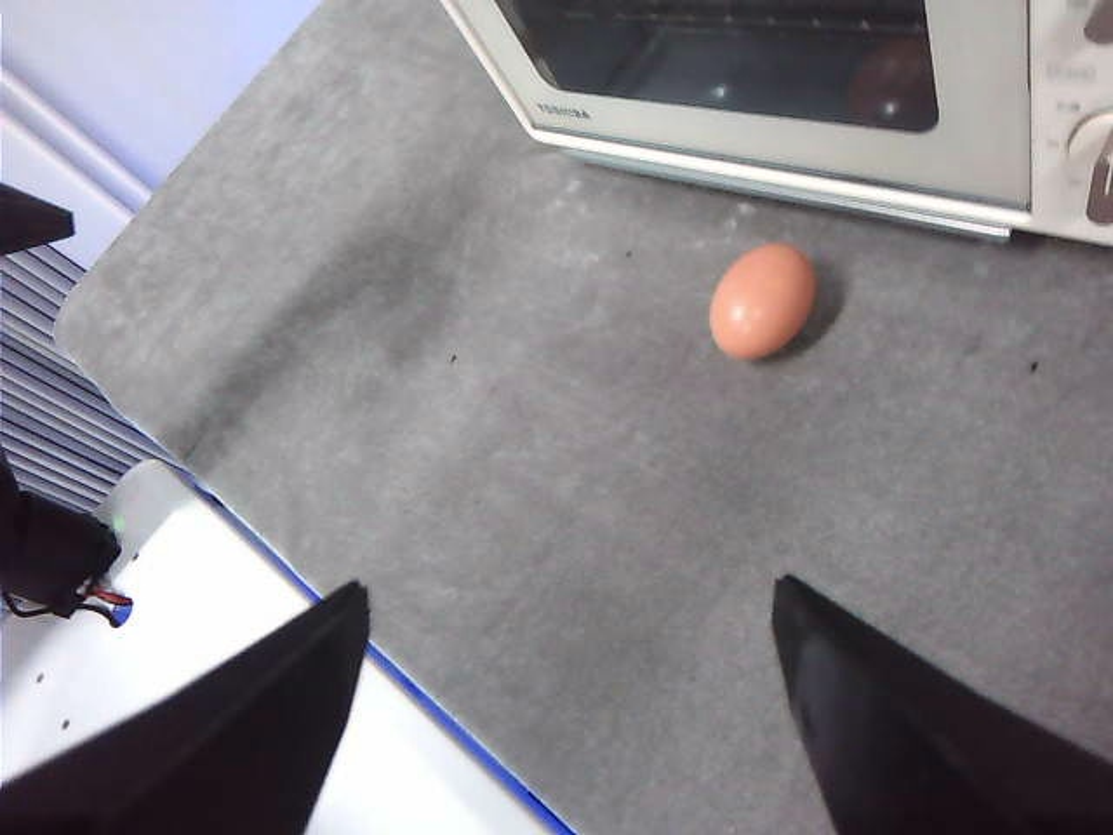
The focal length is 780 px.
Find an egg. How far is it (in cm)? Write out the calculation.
Position in the image: (764, 303)
Edge pixels: (717, 345), (807, 255)
Apparent size = √((807 − 717)² + (345 − 255)²) = 127 px
Real size ≈ 5.8 cm
Depth = focal length × real size ÷ apparent size = 780 × 5.8 ÷ 127 = 35.6 cm
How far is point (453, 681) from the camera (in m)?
0.365
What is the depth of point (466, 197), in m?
0.538
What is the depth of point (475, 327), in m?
0.472
